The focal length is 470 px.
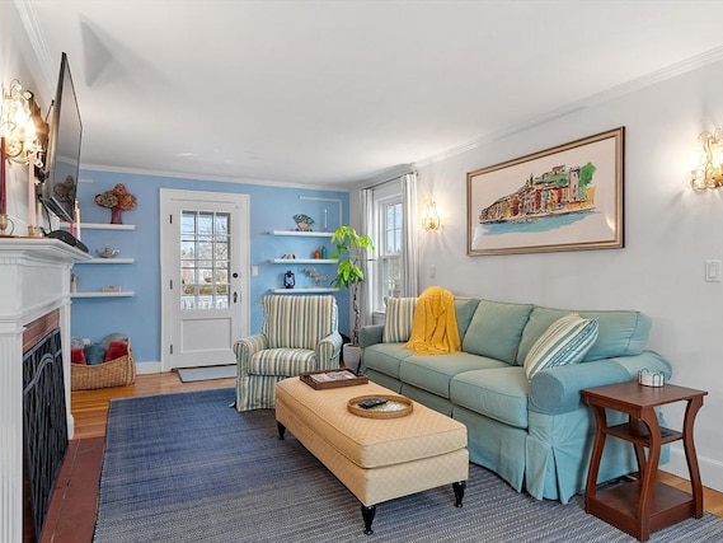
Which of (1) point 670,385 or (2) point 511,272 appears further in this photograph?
(2) point 511,272

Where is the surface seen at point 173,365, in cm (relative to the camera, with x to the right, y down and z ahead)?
(-221, 110, 554)

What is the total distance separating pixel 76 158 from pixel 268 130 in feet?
5.08

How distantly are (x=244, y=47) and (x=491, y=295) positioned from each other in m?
2.79

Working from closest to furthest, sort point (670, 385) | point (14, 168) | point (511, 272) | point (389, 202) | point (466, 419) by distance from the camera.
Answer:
point (14, 168) → point (670, 385) → point (466, 419) → point (511, 272) → point (389, 202)

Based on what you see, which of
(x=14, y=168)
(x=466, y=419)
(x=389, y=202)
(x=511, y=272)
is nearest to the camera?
(x=14, y=168)

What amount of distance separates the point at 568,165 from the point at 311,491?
2747 millimetres

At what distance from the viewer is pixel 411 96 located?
317 centimetres

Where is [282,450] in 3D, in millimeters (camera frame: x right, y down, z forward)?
(-508, 1151, 3043)

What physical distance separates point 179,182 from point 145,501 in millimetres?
4012

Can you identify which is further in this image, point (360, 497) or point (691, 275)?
point (691, 275)

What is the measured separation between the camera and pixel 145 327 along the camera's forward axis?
5.39 metres

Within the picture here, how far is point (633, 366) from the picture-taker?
2620mm

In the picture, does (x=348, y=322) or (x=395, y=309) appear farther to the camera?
(x=348, y=322)

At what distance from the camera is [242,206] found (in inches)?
233

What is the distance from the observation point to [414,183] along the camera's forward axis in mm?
5090

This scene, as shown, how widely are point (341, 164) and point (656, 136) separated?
3.06 meters

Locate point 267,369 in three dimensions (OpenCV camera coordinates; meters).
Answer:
(-0.77, 0.80, 3.86)

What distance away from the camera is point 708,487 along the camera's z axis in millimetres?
2590

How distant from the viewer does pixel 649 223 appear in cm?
291

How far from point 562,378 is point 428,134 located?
2424mm

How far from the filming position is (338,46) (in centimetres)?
247

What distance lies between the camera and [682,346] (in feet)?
8.98
